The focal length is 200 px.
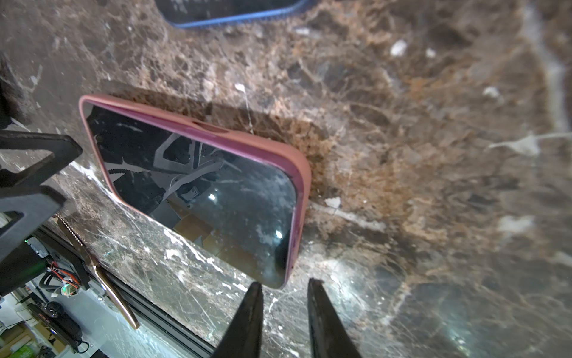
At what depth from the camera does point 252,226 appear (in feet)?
0.323

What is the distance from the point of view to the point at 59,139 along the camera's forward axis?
5.63 inches

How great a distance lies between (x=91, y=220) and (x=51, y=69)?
0.153 meters

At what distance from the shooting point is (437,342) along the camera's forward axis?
0.099 metres

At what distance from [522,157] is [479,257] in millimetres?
38

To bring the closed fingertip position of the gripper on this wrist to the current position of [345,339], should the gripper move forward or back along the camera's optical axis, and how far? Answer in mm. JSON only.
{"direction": "back", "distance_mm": 33}

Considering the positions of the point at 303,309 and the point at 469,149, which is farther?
the point at 303,309

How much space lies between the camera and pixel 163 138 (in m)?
0.099

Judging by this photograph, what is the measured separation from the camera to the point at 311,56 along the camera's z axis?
0.237 ft

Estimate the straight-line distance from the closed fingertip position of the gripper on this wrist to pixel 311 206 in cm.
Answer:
4.0

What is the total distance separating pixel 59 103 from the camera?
0.153 meters

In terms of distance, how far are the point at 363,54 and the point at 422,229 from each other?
2.60 inches

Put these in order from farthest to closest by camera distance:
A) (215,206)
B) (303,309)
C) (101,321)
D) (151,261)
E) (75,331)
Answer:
(75,331) > (101,321) > (151,261) > (303,309) > (215,206)

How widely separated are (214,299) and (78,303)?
488 mm

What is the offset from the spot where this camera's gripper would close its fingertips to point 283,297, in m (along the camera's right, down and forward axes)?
(-0.001, 0.025, 0.041)

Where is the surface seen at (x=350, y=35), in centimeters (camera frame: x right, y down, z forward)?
(2.1, -4.3, 6.5)

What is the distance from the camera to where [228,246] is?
114 millimetres

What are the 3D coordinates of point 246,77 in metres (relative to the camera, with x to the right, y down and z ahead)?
(-0.017, -0.040, 0.085)

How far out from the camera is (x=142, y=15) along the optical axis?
93 mm

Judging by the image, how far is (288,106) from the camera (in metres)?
0.083

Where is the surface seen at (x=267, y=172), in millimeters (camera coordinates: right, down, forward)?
(-7, -2, 81)

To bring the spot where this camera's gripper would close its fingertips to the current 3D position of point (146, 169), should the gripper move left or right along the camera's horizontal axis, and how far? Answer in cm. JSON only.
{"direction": "left", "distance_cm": 8.0}

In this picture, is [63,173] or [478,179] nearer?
[478,179]

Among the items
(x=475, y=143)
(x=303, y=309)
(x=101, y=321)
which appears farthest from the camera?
(x=101, y=321)

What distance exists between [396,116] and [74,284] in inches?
18.03

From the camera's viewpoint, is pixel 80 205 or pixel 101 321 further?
pixel 101 321

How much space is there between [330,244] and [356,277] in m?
0.022
